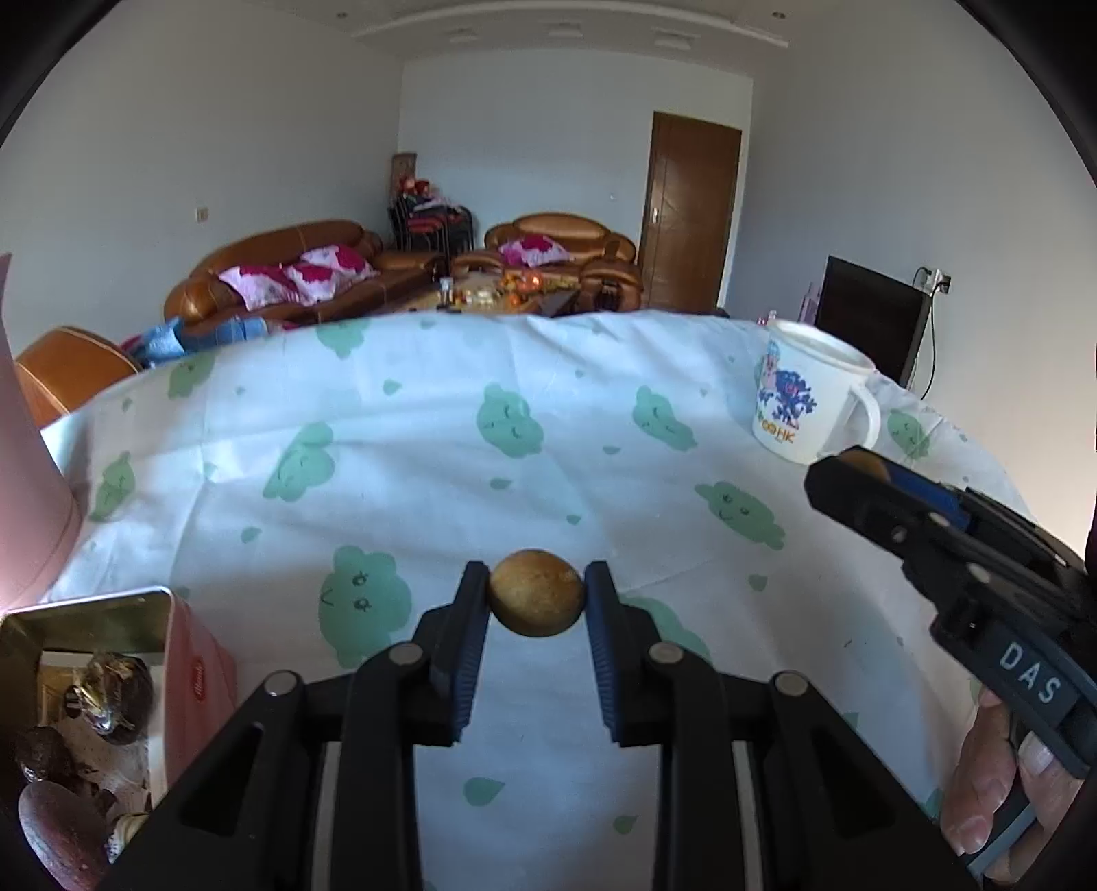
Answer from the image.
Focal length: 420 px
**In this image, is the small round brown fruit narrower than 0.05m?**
Yes

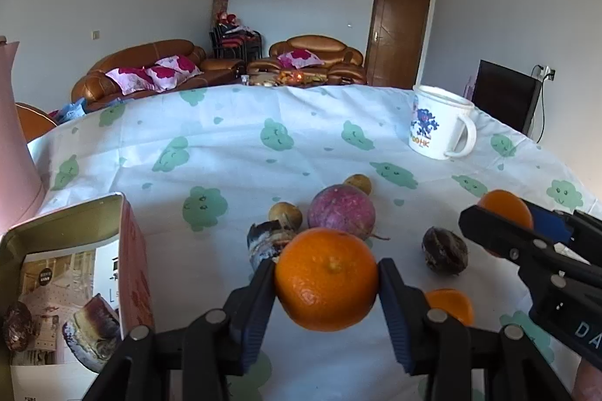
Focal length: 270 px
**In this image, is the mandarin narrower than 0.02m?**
No

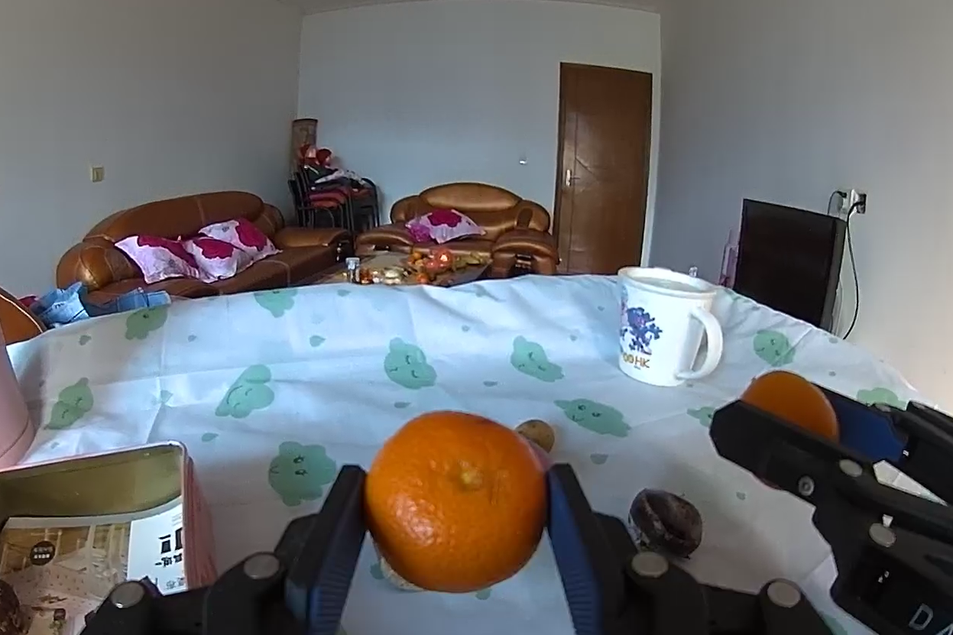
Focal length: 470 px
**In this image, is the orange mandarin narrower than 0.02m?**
No

